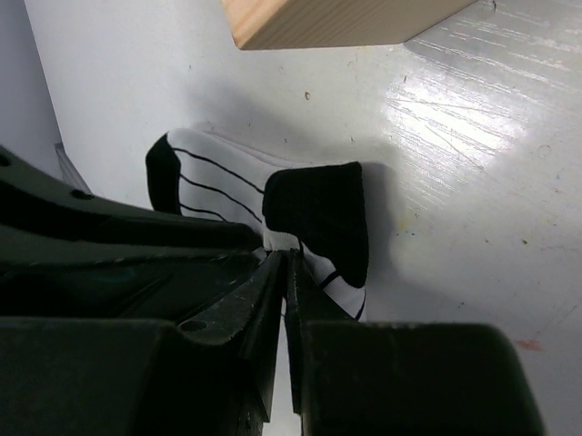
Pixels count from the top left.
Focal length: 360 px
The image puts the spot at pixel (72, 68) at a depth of 14.5 in.
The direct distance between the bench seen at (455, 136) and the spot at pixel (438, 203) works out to 0.8 in.
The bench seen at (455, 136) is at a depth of 3.7 in.
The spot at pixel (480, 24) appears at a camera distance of 3.2 in.
